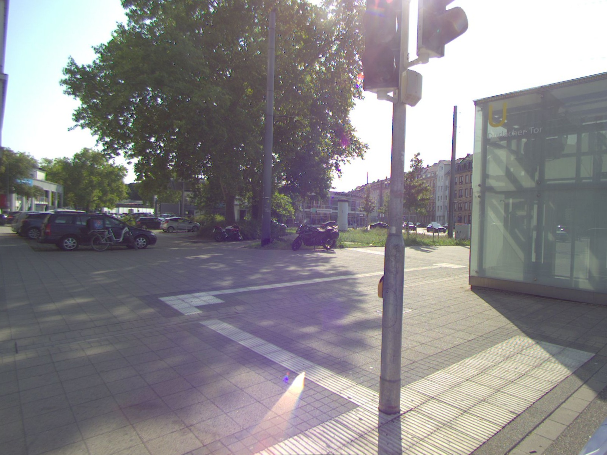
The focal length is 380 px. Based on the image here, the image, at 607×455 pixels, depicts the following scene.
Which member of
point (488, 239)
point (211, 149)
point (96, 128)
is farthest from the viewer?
point (96, 128)

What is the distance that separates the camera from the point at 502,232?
8018 mm

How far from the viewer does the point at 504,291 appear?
7.89m

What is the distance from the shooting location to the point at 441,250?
18077mm

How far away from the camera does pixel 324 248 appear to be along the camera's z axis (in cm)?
1620

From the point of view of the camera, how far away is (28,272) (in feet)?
29.3

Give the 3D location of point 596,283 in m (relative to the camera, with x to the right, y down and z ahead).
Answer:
(5.46, 1.00, 6.74)

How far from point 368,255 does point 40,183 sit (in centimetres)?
7917

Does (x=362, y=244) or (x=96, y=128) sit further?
(x=96, y=128)

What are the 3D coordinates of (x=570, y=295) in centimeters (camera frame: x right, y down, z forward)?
(515, 128, 703)

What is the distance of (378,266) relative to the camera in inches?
458

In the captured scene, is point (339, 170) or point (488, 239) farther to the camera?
point (339, 170)

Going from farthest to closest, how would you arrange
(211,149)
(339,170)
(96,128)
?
(339,170), (96,128), (211,149)

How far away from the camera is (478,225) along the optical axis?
842 cm

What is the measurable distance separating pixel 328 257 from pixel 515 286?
21.6 feet

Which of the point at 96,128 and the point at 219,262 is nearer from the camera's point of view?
the point at 219,262

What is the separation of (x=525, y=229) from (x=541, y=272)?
1.10m

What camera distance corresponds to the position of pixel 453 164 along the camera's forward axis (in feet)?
93.0

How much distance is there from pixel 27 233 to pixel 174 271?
15.8 m

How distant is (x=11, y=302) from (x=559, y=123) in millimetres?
10274

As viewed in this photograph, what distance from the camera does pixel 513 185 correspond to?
309 inches

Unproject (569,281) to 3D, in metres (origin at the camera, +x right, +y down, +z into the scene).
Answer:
(5.17, 1.02, 7.07)

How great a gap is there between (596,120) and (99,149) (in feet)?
96.0
